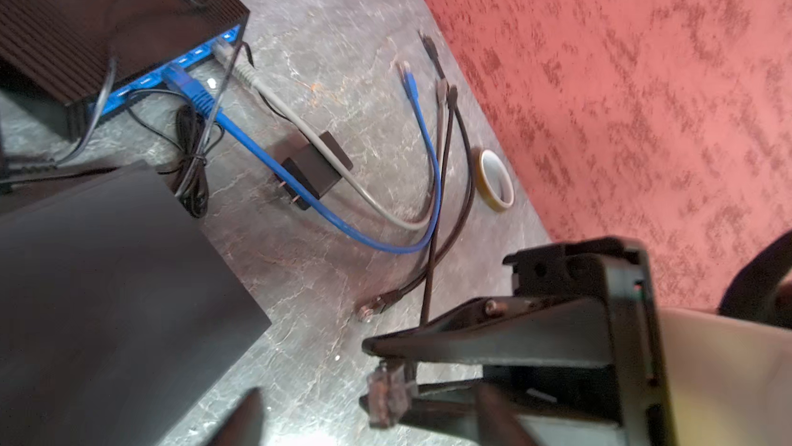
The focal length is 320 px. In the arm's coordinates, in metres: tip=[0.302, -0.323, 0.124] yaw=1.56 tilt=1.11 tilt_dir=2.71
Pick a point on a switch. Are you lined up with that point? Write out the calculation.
Switch: at (81, 22)
Where the gripper would land if lowered vertically: (230, 407)
Gap right in the image ≈ -0.115 m
Gap up in the image ≈ 0.158 m
Image right, in the arm's axes = (cos(yaw), sin(yaw)) = (cos(1.56), sin(1.56)) = (0.011, 1.000)
Image up, in the arm's axes = (-sin(yaw), cos(yaw)) = (-1.000, 0.011)
Move = gap right · image right + gap up · image up = -0.115 · (0.011, 1.000) + 0.158 · (-1.000, 0.011) = (-0.159, -0.113) m
New position = tip + move = (0.302, -0.323) + (-0.159, -0.113) = (0.143, -0.436) m
Distance to move = √((-0.159)² + (-0.113)²) = 0.195 m
Lined up (within 0.02 m)? 0.195 ≥ 0.02, so no
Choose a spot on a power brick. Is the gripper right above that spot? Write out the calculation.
Power brick: at (312, 166)
Where the gripper would land if lowered vertically: (230, 407)
Gap right in the image ≈ 0.020 m
Gap up in the image ≈ 0.142 m
Image right, in the arm's axes = (cos(yaw), sin(yaw)) = (cos(1.56), sin(1.56)) = (0.011, 1.000)
Image up, in the arm's axes = (-sin(yaw), cos(yaw)) = (-1.000, 0.011)
Move = gap right · image right + gap up · image up = 0.020 · (0.011, 1.000) + 0.142 · (-1.000, 0.011) = (-0.142, 0.022) m
New position = tip + move = (0.302, -0.323) + (-0.142, 0.022) = (0.160, -0.301) m
Distance to move = √((-0.142)² + 0.022²) = 0.144 m
Lined up (within 0.02 m)? 0.144 ≥ 0.02, so no
